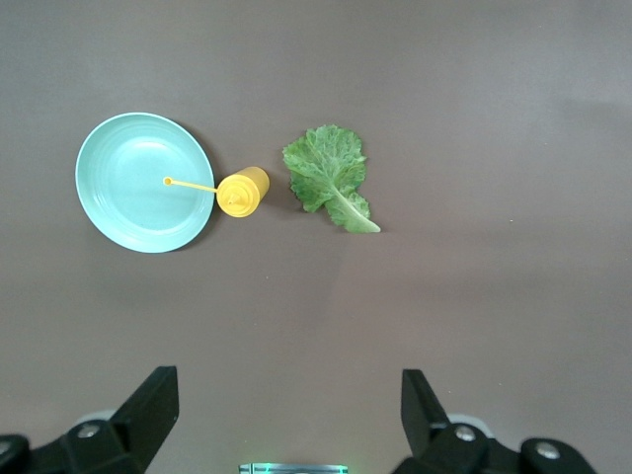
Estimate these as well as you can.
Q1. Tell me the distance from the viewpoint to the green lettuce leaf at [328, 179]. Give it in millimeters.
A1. Maybe 538 millimeters.

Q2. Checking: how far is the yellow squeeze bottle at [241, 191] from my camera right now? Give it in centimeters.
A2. Maybe 41.4 centimeters.

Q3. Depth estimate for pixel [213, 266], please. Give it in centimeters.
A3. The depth is 59.5 centimeters.

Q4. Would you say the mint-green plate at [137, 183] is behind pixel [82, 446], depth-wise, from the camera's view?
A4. yes

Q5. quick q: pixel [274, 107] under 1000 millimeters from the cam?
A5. yes

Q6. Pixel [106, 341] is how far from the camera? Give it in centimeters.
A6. Estimated at 62.8 centimeters.

